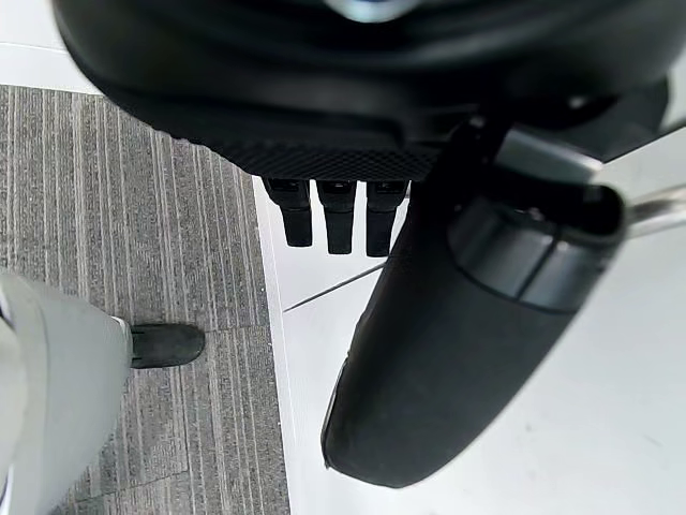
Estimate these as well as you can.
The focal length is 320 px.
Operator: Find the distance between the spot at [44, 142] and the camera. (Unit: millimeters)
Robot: The spot at [44, 142] sits about 514 mm away.
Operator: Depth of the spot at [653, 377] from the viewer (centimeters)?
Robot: Approximately 12 cm.
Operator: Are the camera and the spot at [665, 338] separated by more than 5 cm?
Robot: Yes
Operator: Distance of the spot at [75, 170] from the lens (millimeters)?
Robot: About 526 mm from the camera.
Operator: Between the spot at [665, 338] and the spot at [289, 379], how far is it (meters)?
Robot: Just about 0.50 m.
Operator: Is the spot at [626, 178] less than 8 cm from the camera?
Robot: No
